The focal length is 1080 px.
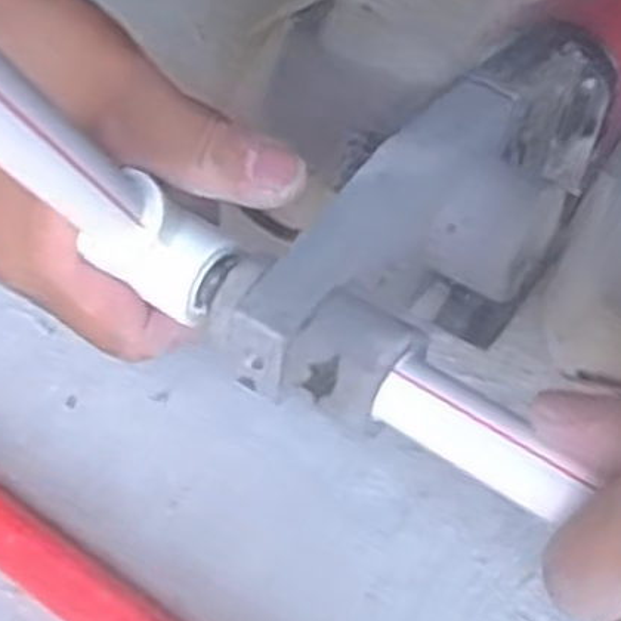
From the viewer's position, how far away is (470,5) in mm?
426

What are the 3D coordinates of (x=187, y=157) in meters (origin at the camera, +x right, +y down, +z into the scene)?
(-0.036, -0.045, 0.314)

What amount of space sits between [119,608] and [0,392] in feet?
0.370

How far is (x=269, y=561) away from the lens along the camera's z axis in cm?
36.4

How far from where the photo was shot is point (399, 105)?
1.396 ft

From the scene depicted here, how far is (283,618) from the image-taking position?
1.150 feet

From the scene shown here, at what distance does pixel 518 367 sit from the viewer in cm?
40.9

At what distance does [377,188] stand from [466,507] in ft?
0.392

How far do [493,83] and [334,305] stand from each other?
0.108 m

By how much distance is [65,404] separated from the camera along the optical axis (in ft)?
1.312

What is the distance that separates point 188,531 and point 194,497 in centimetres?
1.3

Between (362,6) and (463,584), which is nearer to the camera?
(463,584)

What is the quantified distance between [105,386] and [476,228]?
0.154 m

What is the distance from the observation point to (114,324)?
1.065 ft

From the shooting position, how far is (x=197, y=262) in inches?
12.56

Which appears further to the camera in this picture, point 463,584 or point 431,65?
point 431,65

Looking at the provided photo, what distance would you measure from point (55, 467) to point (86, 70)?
154 mm

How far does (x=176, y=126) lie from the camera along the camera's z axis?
31.2cm

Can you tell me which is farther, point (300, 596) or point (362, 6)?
point (362, 6)

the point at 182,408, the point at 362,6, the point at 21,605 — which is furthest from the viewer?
the point at 362,6

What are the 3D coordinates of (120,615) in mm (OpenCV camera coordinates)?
(-58, 94, 327)

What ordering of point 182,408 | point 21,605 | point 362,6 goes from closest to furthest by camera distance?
point 21,605 < point 182,408 < point 362,6

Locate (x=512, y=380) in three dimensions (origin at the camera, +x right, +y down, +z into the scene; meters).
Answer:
(0.074, 0.026, 0.408)
